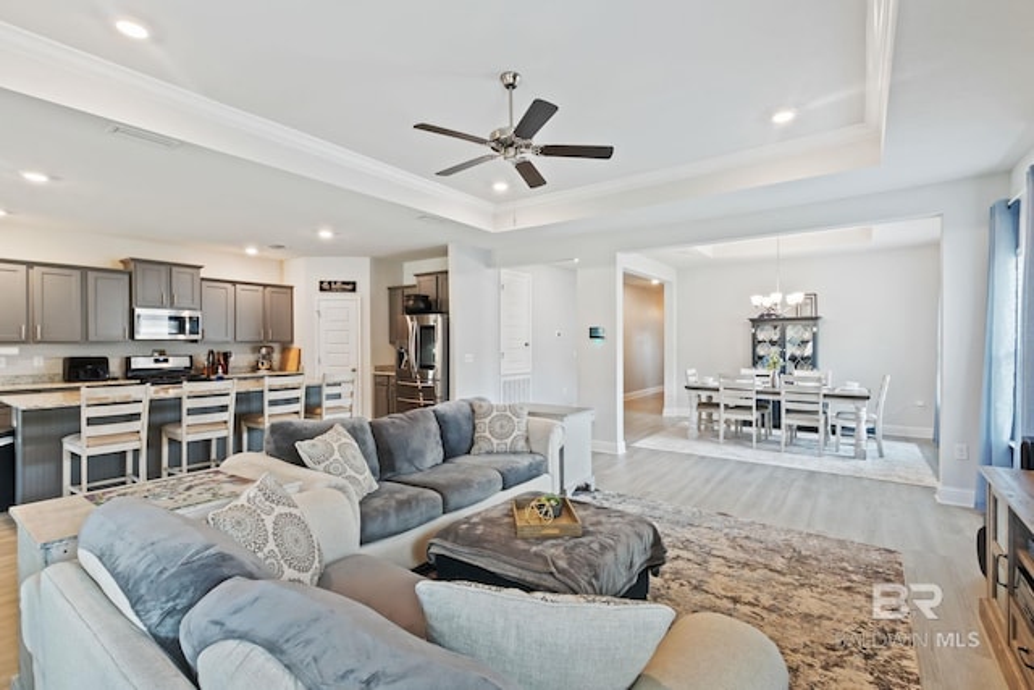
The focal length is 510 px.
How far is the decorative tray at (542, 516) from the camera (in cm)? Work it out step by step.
Endpoints: (513, 520), (579, 519)
Real size ≈ 31.1 cm
Size in the image = √((579 − 513)² + (520 − 519)²) = 66 px
Depth = focal length × real size ÷ size in the image = 510 × 31.1 ÷ 66 = 240.3 cm
